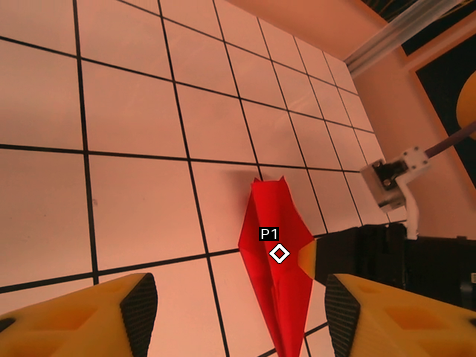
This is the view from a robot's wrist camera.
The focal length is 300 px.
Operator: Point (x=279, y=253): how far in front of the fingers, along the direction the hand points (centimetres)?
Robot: 17.8 cm
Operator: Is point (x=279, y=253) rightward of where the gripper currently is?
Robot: yes
